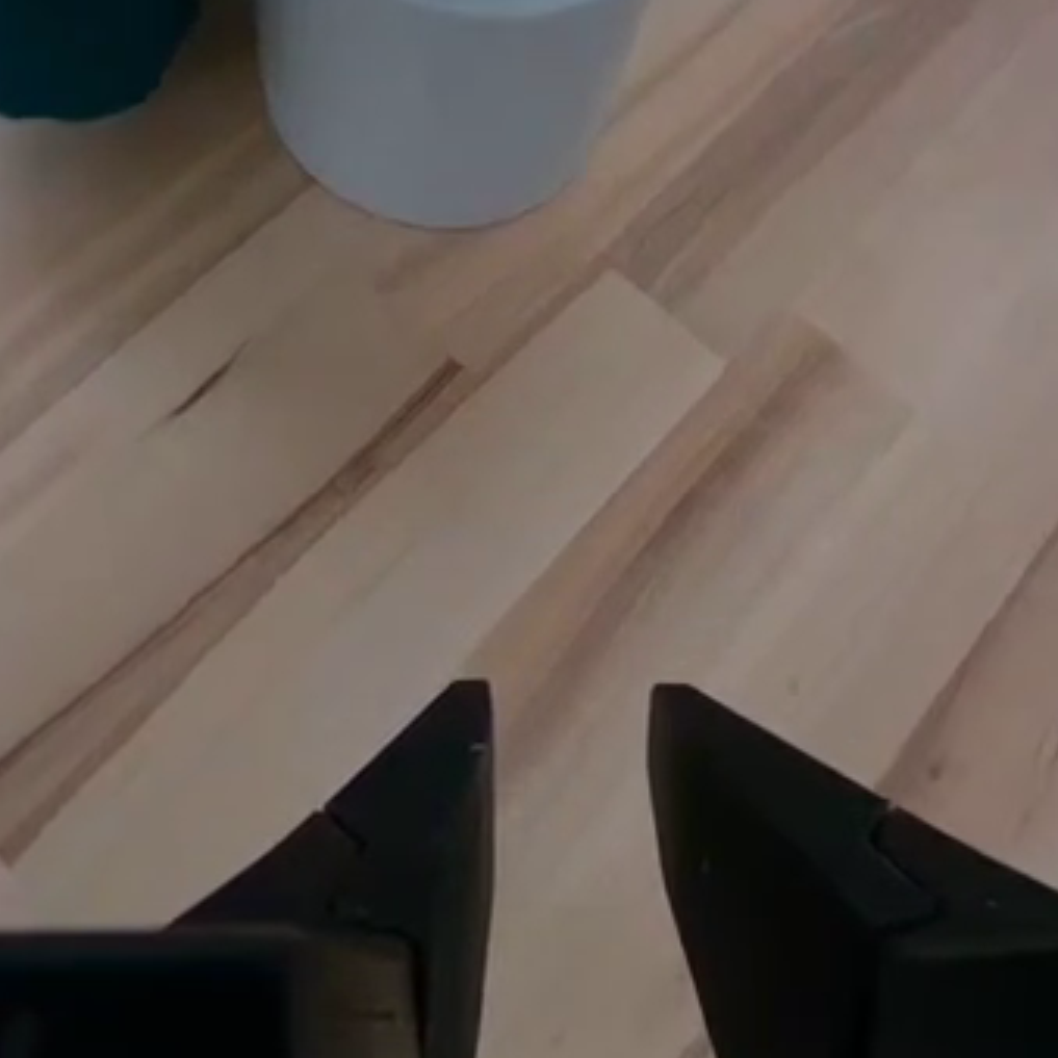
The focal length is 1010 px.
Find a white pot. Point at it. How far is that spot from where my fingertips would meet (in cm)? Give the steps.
Where the fingertips would meet: pixel (574, 744), depth ≈ 11.0 cm
White pot: pixel (435, 88), depth ≈ 21.7 cm
Forward = object depth − fingertip depth = 21.7 − 11.0 = 10.7 cm
Right of the fingertips ≈ -2.0 cm
Down from the fingertips ≈ -12.2 cm
Distance = √(forward² + right² + down²) = √(10.7² + (-2.0)² + (-12.2)²) = 16.4 cm
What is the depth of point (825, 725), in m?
0.243
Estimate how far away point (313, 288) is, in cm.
25.6
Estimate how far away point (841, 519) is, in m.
0.259
